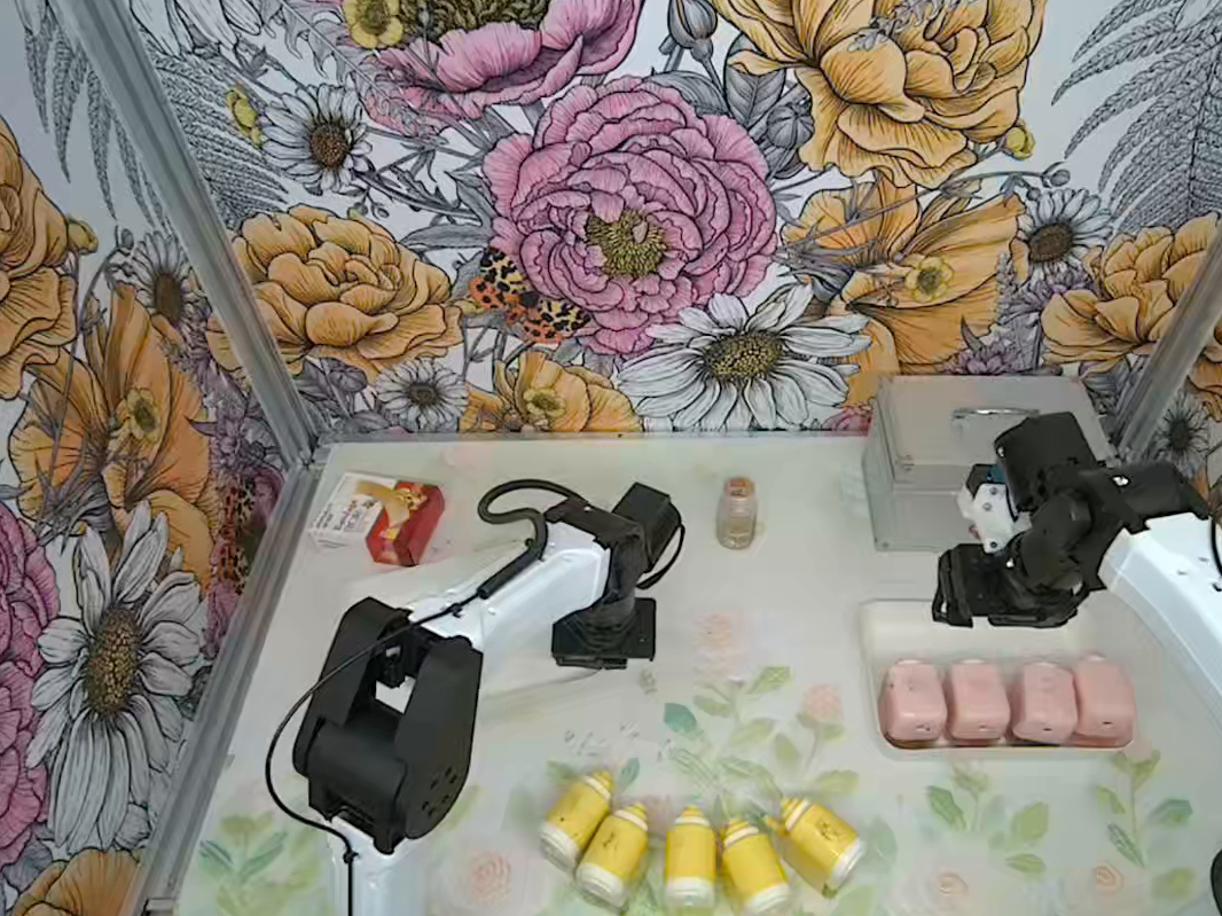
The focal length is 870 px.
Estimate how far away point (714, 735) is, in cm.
95.2
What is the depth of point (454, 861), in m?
0.864
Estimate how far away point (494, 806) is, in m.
0.894
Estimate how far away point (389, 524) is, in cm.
108.6
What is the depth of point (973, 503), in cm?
78.3
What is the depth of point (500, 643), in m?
0.582
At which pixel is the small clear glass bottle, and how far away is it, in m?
(737, 500), 1.056 m
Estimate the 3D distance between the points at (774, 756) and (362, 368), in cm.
74.9
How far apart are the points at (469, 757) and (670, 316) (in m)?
0.703
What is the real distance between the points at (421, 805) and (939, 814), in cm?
57.7
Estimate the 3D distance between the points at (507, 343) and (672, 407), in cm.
25.0
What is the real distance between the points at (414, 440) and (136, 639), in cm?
46.8
